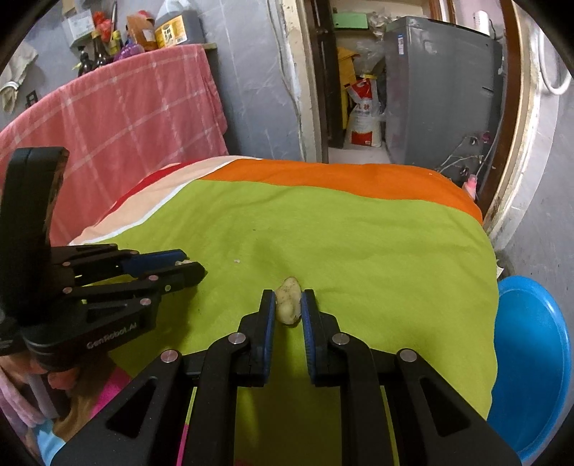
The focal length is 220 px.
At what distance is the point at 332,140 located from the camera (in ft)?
4.485

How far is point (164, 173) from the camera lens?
12.50 inches

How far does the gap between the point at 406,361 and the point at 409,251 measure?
0.094m

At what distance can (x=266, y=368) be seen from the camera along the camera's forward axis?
0.066m

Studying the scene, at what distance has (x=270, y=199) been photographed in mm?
210

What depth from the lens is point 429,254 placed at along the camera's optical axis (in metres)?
0.127

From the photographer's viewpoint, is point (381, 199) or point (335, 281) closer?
point (335, 281)

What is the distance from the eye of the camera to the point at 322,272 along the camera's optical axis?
14.1cm

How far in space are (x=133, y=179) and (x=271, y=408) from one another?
0.421 metres

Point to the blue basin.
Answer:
[531, 362]

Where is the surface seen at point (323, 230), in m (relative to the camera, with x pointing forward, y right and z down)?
(0.169, 0.030, -0.006)

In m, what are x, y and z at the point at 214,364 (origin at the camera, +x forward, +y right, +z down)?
(0.060, -0.023, 0.040)

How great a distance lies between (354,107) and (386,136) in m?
0.287

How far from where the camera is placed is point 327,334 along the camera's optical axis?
0.267 ft

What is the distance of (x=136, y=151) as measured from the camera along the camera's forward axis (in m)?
0.322

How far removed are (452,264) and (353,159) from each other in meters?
1.288

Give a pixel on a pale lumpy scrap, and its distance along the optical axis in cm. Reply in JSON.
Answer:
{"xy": [287, 303], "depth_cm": 11.8}

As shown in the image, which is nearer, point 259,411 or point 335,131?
point 259,411
